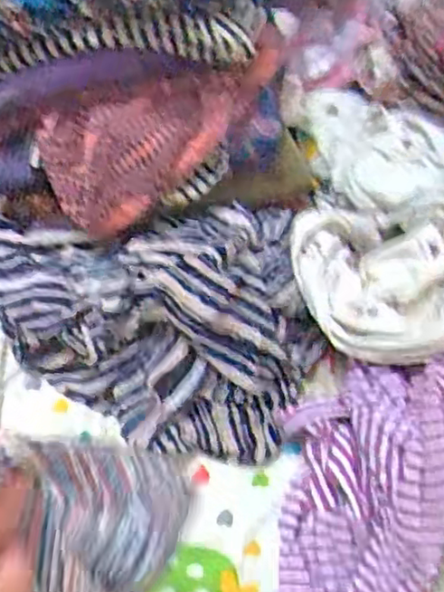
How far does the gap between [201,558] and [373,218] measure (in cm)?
32.3

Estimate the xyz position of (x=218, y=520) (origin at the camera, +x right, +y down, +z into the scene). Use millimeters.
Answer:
(-3, 182, 542)

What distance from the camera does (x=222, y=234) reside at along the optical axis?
21.70 inches

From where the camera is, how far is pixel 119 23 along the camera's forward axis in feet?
1.552

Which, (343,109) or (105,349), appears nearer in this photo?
(105,349)

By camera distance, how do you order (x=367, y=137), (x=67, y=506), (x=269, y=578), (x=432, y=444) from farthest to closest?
1. (x=367, y=137)
2. (x=269, y=578)
3. (x=432, y=444)
4. (x=67, y=506)

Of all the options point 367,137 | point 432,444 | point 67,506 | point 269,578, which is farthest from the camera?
point 367,137

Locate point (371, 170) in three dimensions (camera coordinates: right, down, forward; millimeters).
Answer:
(137, -115, 602)

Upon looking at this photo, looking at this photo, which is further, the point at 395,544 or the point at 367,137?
the point at 367,137

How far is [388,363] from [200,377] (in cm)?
15.1

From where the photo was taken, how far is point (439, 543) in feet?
1.527

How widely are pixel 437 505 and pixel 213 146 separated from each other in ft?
1.045

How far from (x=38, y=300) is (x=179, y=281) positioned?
12.2 centimetres

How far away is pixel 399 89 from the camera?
628 millimetres

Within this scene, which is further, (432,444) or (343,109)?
(343,109)

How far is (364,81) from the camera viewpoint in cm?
65.3

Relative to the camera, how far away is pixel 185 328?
0.536 meters

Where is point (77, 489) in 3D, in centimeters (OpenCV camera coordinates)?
(-7.0, 9.3, 32.5)

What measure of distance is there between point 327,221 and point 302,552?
0.261 meters

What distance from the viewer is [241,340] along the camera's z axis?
0.539 meters

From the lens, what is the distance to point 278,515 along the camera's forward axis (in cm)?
53.4

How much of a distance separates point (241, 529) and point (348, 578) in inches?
3.56

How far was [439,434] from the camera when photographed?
1.585ft
